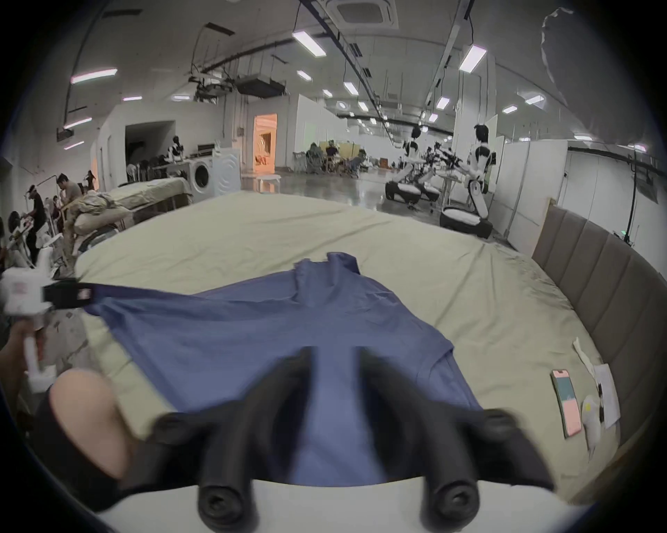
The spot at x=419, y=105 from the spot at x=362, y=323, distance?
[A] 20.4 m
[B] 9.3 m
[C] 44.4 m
[B] 9.3 m
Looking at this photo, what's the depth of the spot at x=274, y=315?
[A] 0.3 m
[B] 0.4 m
[A] 0.3 m
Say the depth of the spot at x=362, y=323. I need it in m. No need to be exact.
0.3 m.
